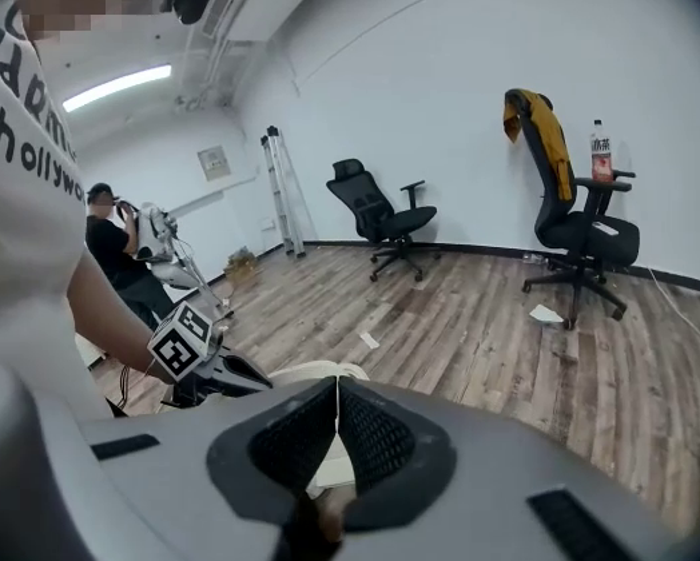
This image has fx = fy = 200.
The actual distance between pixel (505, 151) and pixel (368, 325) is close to 5.1 ft.
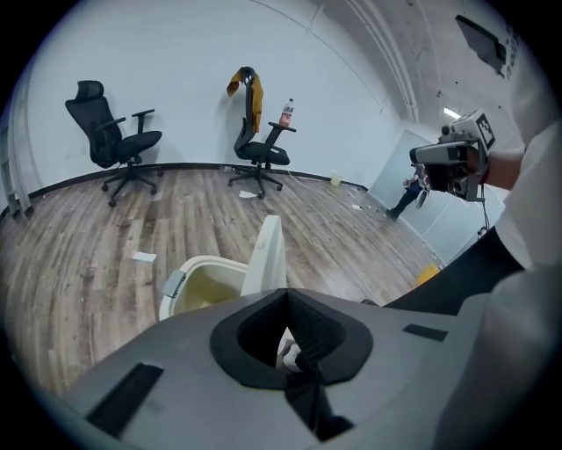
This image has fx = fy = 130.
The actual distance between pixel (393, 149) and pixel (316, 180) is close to 9.9 ft.
